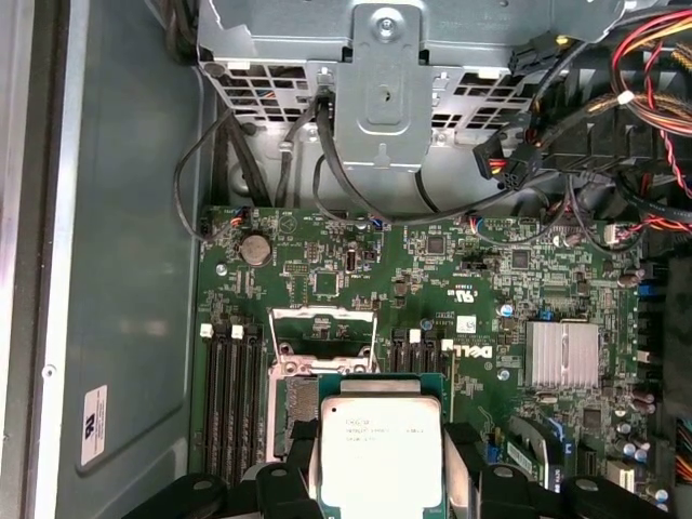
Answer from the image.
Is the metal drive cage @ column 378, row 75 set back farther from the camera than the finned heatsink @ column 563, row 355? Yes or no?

No

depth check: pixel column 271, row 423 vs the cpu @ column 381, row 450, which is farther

pixel column 271, row 423

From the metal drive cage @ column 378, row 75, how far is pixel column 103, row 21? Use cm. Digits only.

12.4

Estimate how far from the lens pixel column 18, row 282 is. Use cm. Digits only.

14.5

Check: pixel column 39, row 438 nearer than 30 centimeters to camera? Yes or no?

Yes

